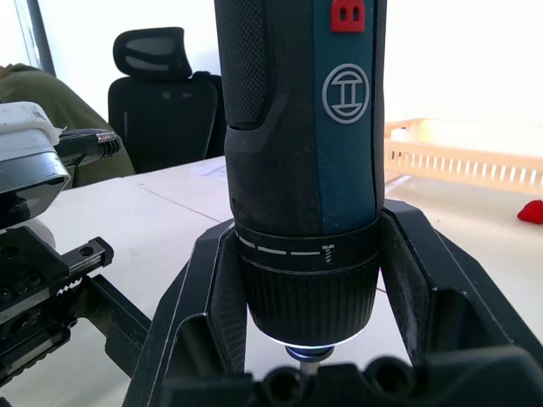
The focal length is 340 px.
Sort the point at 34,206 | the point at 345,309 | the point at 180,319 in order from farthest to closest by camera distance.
the point at 34,206 → the point at 345,309 → the point at 180,319

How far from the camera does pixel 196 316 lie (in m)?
0.061

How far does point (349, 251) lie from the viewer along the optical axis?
0.249ft

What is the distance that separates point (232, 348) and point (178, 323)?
0.015 meters

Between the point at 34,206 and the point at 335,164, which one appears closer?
the point at 335,164

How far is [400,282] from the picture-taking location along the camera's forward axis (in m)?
0.072

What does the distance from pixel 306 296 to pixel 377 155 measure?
0.035 metres

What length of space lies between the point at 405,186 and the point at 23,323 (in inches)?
18.97

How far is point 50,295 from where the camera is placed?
138 millimetres

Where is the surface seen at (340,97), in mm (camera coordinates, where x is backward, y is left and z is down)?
(-66, -13, -20)

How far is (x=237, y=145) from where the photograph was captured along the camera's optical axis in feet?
0.241

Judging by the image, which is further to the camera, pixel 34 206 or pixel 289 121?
pixel 34 206

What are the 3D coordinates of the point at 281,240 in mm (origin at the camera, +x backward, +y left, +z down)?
(-74, -2, 8)

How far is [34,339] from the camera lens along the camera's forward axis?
0.142m

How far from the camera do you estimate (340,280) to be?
0.078 meters

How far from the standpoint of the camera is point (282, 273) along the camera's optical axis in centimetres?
7.6

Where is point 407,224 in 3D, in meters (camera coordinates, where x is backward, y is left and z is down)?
(-0.074, -0.029, 0.005)

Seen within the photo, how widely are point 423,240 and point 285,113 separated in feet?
0.122

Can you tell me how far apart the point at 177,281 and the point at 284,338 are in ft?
0.116

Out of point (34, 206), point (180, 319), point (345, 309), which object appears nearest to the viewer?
point (180, 319)

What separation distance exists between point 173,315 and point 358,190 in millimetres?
44

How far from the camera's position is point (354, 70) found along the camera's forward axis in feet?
0.216
